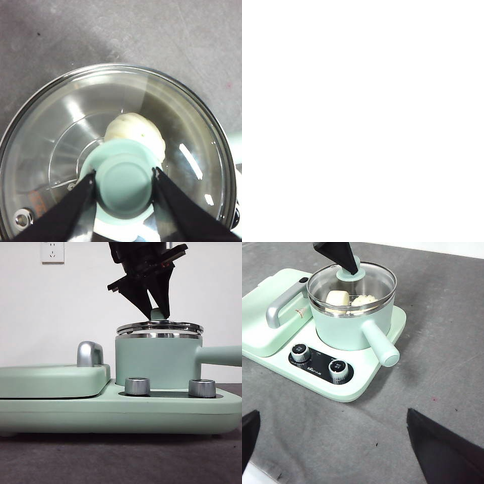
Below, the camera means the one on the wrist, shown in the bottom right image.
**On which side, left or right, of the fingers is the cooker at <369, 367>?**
right

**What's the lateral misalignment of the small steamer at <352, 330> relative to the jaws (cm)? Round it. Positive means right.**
3

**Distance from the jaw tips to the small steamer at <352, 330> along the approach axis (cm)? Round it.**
27

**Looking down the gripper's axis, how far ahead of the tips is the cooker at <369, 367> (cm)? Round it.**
26

